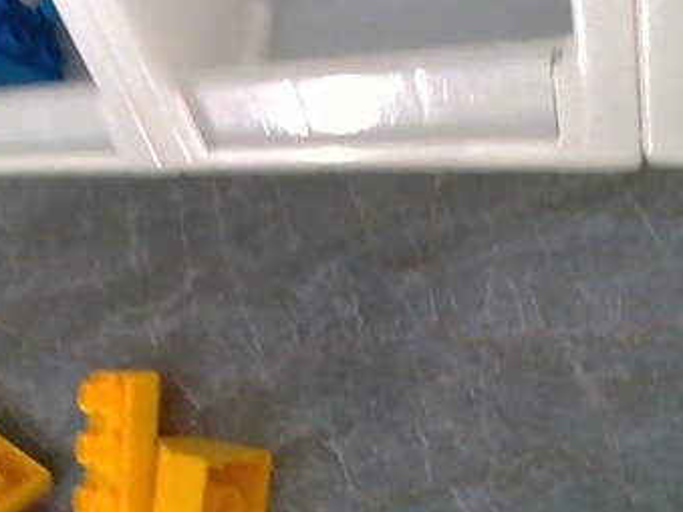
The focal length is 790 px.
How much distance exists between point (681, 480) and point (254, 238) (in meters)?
0.131

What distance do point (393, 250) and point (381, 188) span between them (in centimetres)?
1.8

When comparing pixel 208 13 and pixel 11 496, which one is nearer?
pixel 208 13

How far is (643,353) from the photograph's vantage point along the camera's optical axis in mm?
184

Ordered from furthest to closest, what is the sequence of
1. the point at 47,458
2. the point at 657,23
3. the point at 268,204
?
the point at 47,458 > the point at 268,204 > the point at 657,23

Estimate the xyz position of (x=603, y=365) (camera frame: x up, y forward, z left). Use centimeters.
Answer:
(-2.6, 18.7, -6.1)

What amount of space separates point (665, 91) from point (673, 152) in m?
0.014

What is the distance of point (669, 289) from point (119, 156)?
5.85 inches

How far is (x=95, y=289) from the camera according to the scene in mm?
263

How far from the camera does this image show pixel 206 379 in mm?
237

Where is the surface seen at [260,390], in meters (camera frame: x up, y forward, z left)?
(-0.039, 0.228, 0.024)

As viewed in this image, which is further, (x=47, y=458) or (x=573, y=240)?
(x=47, y=458)

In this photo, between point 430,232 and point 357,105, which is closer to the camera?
point 357,105

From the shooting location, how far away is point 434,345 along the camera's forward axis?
8.13 inches

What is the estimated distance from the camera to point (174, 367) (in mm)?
244

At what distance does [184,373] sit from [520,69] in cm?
13.8

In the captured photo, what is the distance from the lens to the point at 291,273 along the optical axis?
22.9 centimetres

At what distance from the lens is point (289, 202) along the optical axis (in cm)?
23.3

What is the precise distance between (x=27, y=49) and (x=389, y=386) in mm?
170

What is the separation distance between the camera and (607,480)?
183 mm

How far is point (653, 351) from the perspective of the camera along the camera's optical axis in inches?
7.19

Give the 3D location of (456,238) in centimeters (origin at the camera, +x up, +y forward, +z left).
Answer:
(0.4, 20.8, -3.0)

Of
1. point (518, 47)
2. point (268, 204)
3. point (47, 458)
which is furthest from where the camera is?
point (47, 458)
